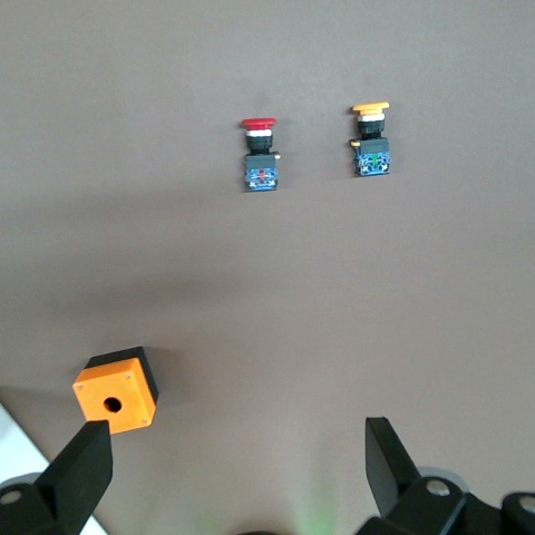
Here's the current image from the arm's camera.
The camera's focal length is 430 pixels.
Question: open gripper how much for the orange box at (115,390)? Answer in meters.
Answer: The orange box at (115,390) is roughly 0.093 metres across.

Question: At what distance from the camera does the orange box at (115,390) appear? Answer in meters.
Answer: The orange box at (115,390) has a depth from the camera of 0.504 metres.

